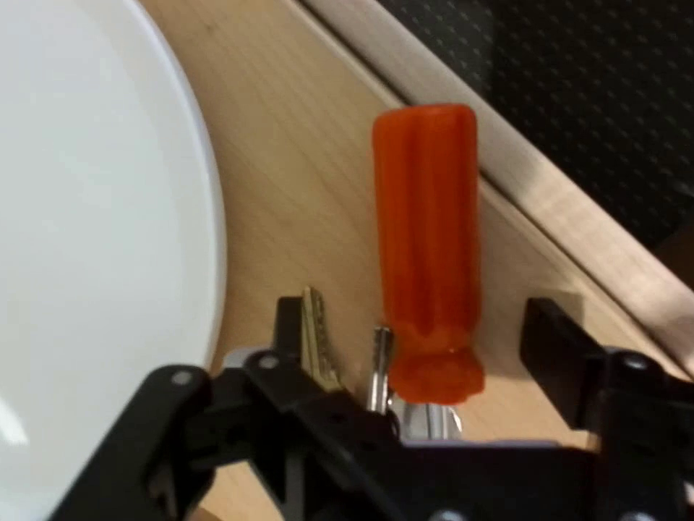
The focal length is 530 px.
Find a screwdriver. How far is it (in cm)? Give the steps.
Position in the image: (431, 239)
Endpoints: (423, 105), (435, 404)
Apparent size = sqrt((435 - 423)^2 + (404 - 105)^2) = 299 px
True size: about 8.9 cm
Distance = focal length * true size / apparent size = 530 * 8.9 / 299 = 15.8 cm
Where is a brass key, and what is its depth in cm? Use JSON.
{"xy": [316, 337], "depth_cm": 18.1}
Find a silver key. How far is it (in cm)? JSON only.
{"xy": [378, 369], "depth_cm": 17.8}
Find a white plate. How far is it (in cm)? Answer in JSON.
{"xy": [74, 217], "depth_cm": 21.6}
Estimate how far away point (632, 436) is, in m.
0.089
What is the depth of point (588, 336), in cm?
14.1
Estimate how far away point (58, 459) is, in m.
0.247
